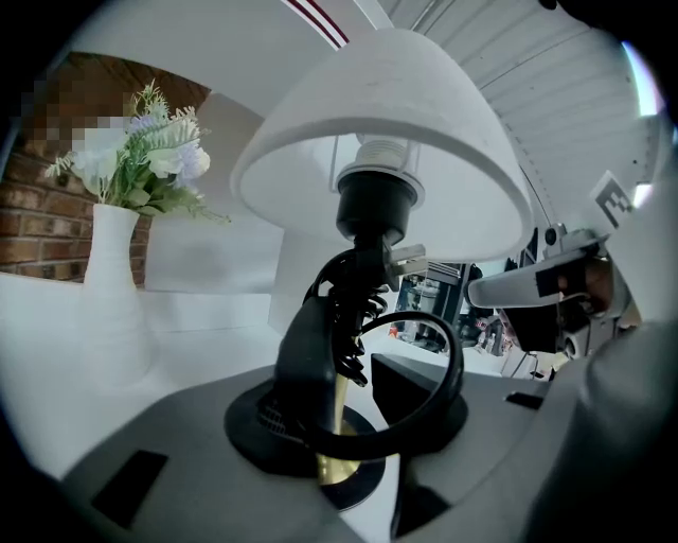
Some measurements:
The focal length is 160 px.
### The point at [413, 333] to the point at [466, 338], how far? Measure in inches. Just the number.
45.0

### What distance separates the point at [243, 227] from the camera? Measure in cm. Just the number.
56.1

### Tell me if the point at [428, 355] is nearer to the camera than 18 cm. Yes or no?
No.

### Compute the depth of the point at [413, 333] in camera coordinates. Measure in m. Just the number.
1.027

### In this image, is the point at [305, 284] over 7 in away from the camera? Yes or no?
Yes.

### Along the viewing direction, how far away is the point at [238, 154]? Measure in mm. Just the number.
524

